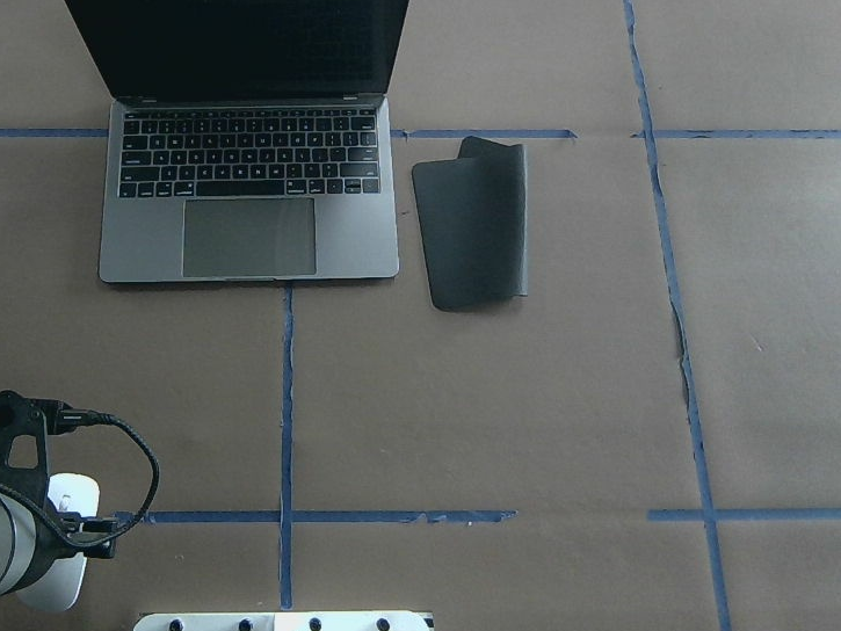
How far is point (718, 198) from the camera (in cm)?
87.1
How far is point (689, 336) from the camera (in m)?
0.820
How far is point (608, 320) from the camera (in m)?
0.826
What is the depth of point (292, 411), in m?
0.790
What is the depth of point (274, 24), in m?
0.925
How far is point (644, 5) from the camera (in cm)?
96.4
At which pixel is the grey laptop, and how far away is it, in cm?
(248, 138), 89.0 cm
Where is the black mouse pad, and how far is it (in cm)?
(473, 203), 86.2 cm
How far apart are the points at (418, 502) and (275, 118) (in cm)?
42.5
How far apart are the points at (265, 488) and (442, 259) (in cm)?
29.2
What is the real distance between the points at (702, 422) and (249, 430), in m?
0.440
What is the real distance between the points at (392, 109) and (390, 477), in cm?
39.2
